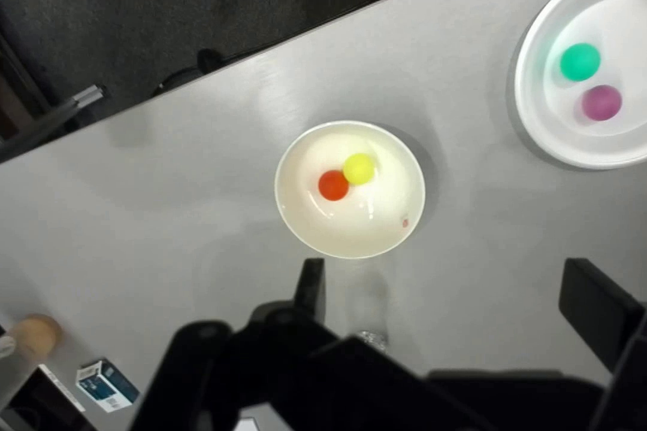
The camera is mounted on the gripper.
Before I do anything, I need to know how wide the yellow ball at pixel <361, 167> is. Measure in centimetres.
Probably around 4.0 centimetres.

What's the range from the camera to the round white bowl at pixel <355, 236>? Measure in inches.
Estimated at 22.4 inches.

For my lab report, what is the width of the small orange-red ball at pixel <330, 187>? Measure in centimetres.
Looks like 3.6 centimetres.

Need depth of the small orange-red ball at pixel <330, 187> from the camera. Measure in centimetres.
It's 54.5 centimetres away.

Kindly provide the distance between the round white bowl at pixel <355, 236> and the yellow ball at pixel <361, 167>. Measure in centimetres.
9.6 centimetres

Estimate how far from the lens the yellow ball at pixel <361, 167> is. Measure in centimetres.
Roughly 52.2 centimetres.

